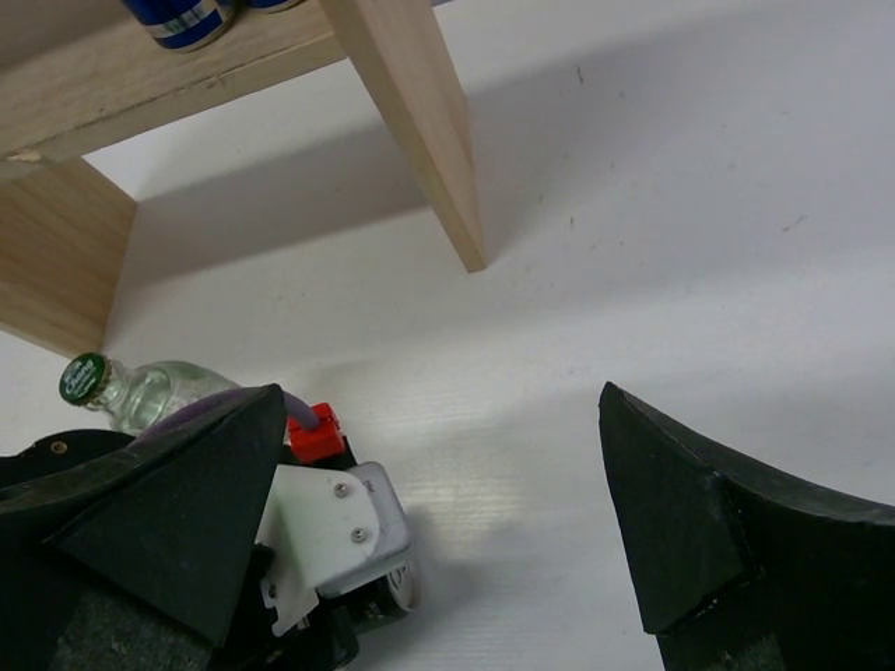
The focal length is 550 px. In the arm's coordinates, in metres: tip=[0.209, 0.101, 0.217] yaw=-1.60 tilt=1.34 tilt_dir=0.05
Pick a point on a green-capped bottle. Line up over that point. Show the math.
Green-capped bottle: at (137, 397)
Spot straight below the gripper: (564, 512)
Offset right in the image: about -0.199 m
Offset up in the image: about 0.045 m
Image right, in the arm's axes = (cos(yaw), sin(yaw)) = (cos(-1.60), sin(-1.60)) = (-0.029, -1.000)
Image up, in the arm's axes = (-sin(yaw), cos(yaw)) = (1.000, -0.029)
Move = offset right * image right + offset up * image up = -0.199 * (-0.029, -1.000) + 0.045 * (1.000, -0.029) = (0.051, 0.198) m
Target = tip + move = (0.209, 0.101) + (0.051, 0.198) = (0.260, 0.299) m
Length of the move = sqrt(0.051^2 + 0.198^2) = 0.204 m
Already lined up (within 0.02 m)? 0.204 >= 0.02, so no
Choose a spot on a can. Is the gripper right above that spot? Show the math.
Can: at (178, 24)
Spot straight below the gripper: (564, 512)
Offset right in the image: about -0.136 m
Offset up in the image: about 0.202 m
Image right, in the arm's axes = (cos(yaw), sin(yaw)) = (cos(-1.60), sin(-1.60)) = (-0.029, -1.000)
Image up, in the arm's axes = (-sin(yaw), cos(yaw)) = (1.000, -0.029)
Move = offset right * image right + offset up * image up = -0.136 * (-0.029, -1.000) + 0.202 * (1.000, -0.029) = (0.206, 0.130) m
Target = tip + move = (0.209, 0.101) + (0.206, 0.130) = (0.415, 0.231) m
Length of the move = sqrt(0.206^2 + 0.130^2) = 0.244 m
Lined up (within 0.02 m)? 0.244 >= 0.02, so no
